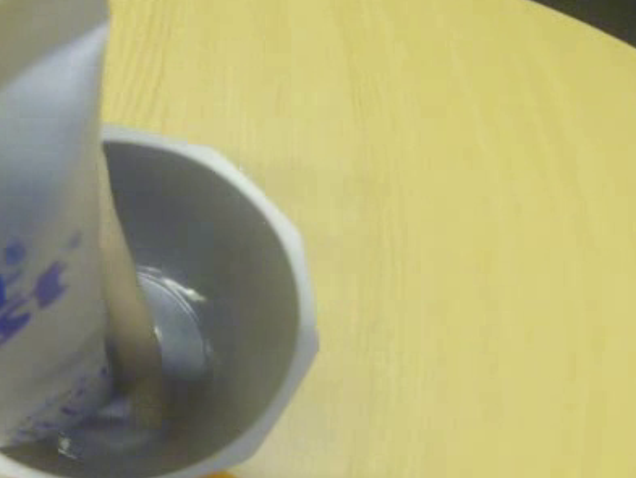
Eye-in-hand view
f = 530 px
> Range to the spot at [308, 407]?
I'd estimate 19.9 cm.
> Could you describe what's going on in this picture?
A grey container with an angular rim is seen from above on a pale wood-grain table. A whitish packet or tube with blue markings is at the left, overlapping the container, with a slim beige object beside it. The rest of the tabletop in view is empty.
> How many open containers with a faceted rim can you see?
There is one.
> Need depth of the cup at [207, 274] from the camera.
13.2 cm from the camera.
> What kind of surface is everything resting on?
A light yellowish wood-grain tabletop.
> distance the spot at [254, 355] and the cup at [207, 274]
The distance is about 3.0 cm.
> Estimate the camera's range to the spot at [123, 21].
It's about 24.7 cm away.
